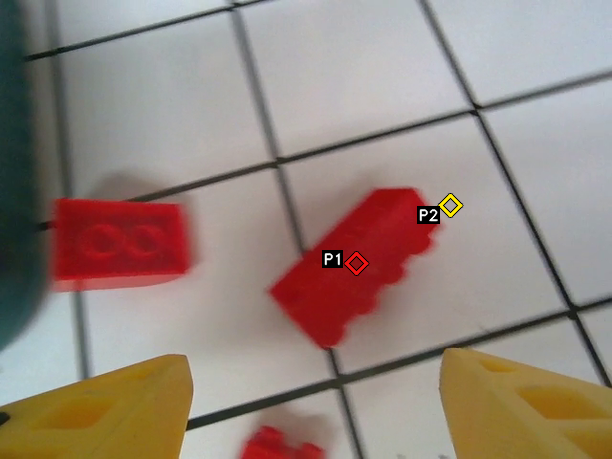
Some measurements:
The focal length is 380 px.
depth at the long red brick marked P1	14cm
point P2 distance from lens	17cm
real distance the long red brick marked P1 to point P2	6cm
